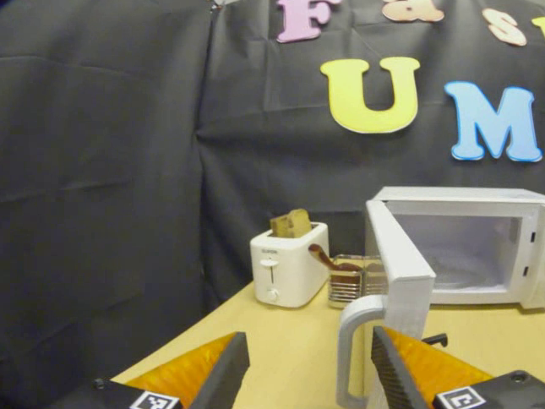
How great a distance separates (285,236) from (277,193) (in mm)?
342

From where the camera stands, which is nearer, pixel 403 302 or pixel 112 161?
pixel 403 302

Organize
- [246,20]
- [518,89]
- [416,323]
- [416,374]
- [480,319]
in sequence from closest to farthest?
1. [416,374]
2. [416,323]
3. [480,319]
4. [518,89]
5. [246,20]

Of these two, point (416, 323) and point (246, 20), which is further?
point (246, 20)

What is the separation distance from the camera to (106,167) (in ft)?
2.168

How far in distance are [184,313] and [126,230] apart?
0.419 m

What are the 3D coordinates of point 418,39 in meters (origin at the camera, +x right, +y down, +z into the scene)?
(0.526, -0.736, 0.737)

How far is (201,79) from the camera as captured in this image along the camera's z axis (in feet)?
3.274

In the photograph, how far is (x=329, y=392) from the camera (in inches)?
11.57

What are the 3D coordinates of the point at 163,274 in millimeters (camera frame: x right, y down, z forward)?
(-374, 259, 832)

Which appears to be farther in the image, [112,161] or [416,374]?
[112,161]

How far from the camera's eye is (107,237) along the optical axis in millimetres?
659

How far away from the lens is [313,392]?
0.299 m

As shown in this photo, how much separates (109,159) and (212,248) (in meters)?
0.572

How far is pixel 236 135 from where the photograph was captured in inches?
38.07

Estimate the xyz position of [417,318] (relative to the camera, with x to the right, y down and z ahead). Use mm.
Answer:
(88, 81, 136)

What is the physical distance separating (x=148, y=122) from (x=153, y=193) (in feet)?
0.859

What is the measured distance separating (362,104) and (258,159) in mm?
434

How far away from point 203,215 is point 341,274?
649 mm

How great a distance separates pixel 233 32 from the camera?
3.245 feet

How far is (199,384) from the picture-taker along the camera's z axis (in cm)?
8.3

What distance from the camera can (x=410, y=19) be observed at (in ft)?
2.414

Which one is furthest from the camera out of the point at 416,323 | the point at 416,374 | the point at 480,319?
the point at 480,319
